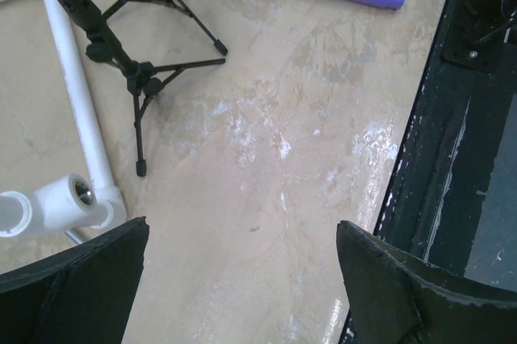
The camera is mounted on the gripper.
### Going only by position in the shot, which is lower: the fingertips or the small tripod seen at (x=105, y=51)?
The fingertips.

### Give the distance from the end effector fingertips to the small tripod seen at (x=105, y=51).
About 22.0 cm.

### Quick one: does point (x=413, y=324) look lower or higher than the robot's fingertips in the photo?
Lower.

